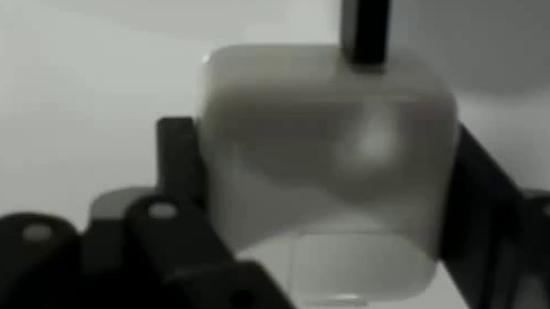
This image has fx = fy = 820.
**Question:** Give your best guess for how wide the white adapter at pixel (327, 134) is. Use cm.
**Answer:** ~4.2 centimeters.

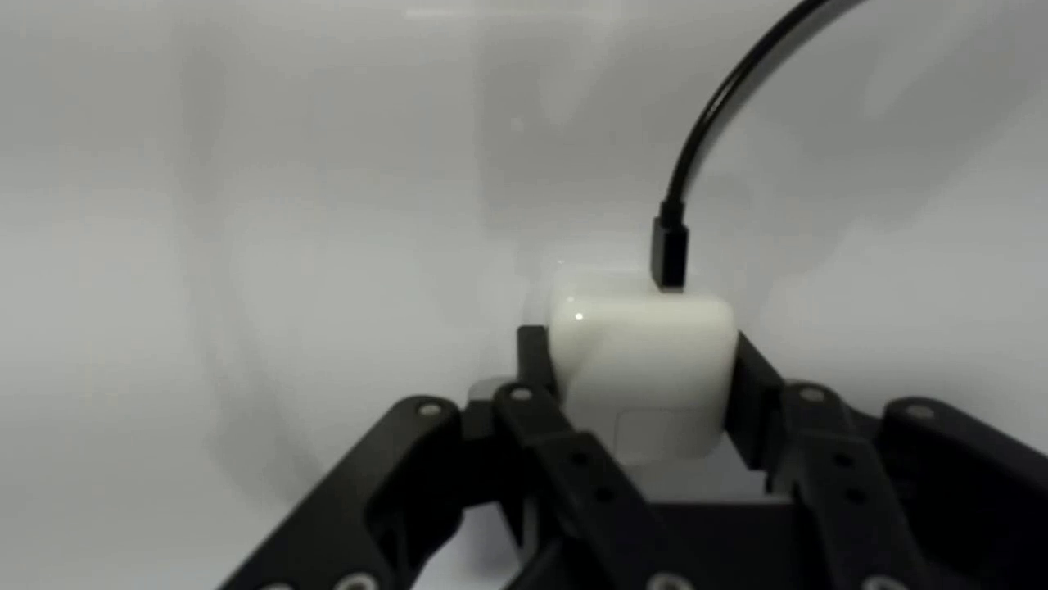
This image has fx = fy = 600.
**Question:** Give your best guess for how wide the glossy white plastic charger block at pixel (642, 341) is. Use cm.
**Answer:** ~4.3 centimeters.

